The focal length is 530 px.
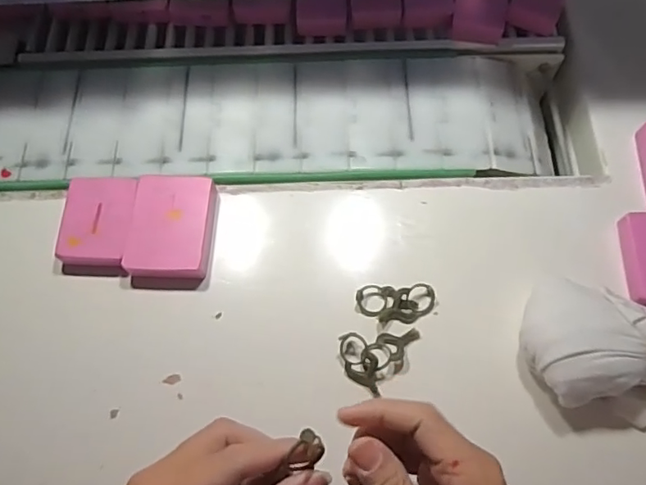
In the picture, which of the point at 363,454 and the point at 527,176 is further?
the point at 527,176

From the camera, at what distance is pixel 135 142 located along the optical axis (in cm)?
43.8

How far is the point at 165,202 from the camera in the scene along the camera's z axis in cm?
40.4

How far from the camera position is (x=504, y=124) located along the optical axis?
1.455 feet

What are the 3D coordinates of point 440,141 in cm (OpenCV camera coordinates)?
(9.6, -8.3, 43.4)

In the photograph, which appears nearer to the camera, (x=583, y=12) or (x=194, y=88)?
(x=194, y=88)

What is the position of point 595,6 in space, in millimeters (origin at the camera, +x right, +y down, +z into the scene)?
(349, -302, 678)

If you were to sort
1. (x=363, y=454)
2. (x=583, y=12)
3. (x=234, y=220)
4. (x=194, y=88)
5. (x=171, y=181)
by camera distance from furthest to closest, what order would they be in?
(x=234, y=220), (x=583, y=12), (x=194, y=88), (x=171, y=181), (x=363, y=454)

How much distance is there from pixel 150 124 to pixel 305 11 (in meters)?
0.170

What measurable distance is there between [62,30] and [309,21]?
23.1 cm

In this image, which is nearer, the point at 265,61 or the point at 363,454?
the point at 363,454

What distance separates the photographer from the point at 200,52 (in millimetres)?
483

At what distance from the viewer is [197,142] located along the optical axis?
439mm

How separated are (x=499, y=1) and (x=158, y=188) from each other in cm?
33.3

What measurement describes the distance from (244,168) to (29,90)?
205mm

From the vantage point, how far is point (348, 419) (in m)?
0.274

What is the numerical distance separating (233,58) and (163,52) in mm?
66

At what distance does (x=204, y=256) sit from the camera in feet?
1.306

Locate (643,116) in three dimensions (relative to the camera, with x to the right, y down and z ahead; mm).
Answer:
(269, -106, 445)

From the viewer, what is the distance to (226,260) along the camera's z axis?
34.50 inches

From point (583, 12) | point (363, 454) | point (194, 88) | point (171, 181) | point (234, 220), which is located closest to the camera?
point (363, 454)

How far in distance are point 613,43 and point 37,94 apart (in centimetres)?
65.9

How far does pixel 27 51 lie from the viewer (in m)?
0.488
